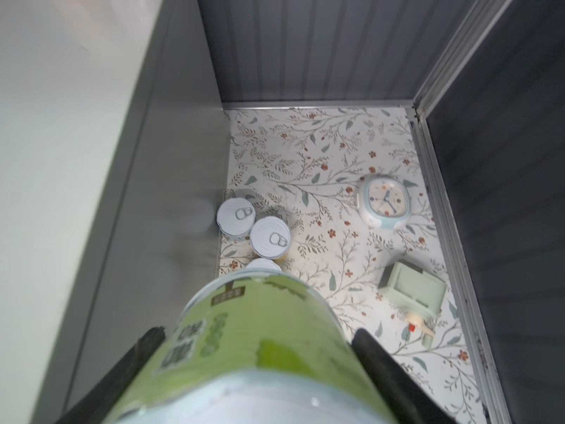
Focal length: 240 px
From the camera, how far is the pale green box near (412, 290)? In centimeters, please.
41.5 centimeters

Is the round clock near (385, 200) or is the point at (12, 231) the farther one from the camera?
the round clock near (385, 200)

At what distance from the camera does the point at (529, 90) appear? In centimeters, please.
41.5 centimeters

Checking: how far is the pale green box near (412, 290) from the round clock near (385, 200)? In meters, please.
0.167 meters

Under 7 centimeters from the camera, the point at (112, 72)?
no

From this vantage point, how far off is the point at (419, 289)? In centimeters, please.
41.6 centimeters

